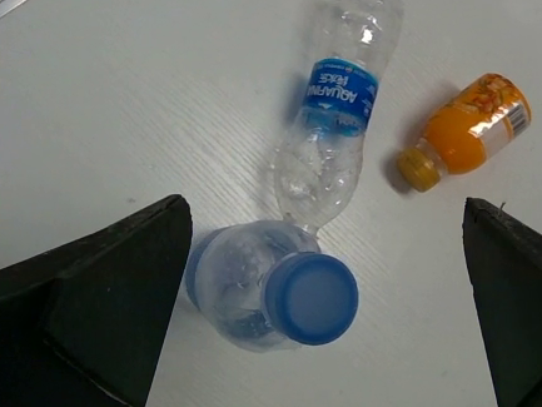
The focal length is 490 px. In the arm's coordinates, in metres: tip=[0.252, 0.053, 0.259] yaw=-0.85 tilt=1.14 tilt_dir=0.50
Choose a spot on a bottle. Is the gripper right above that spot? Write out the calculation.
Bottle: pixel (490, 114)
Spot straight below the gripper: (245, 227)
Gap right in the picture ≈ 0.220 m
Gap up in the picture ≈ 0.104 m
Picture right, in the arm's axes = (cos(yaw), sin(yaw)) = (cos(-0.85), sin(-0.85)) = (0.660, -0.751)
Picture up, in the arm's axes = (-sin(yaw), cos(yaw)) = (0.751, 0.660)
Move = gap right * picture right + gap up * picture up = 0.220 * (0.660, -0.751) + 0.104 * (0.751, 0.660) = (0.223, -0.097) m
Target = tip + move = (0.252, 0.053) + (0.223, -0.097) = (0.475, -0.044) m
Distance to move = sqrt(0.223^2 + (-0.097)^2) = 0.243 m
Lined up (within 0.02 m)? 0.243 >= 0.02, so no
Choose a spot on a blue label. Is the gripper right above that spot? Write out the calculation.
Blue label: pixel (342, 89)
Spot straight below the gripper: (245, 227)
Gap right in the picture ≈ 0.091 m
Gap up in the picture ≈ 0.113 m
Picture right, in the arm's axes = (cos(yaw), sin(yaw)) = (cos(-0.85), sin(-0.85)) = (0.660, -0.751)
Picture up, in the arm's axes = (-sin(yaw), cos(yaw)) = (0.751, 0.660)
Move = gap right * picture right + gap up * picture up = 0.091 * (0.660, -0.751) + 0.113 * (0.751, 0.660) = (0.145, 0.006) m
Target = tip + move = (0.252, 0.053) + (0.145, 0.006) = (0.397, 0.059) m
Distance to move = sqrt(0.145^2 + 0.006^2) = 0.145 m
Lined up (within 0.02 m)? 0.145 >= 0.02, so no
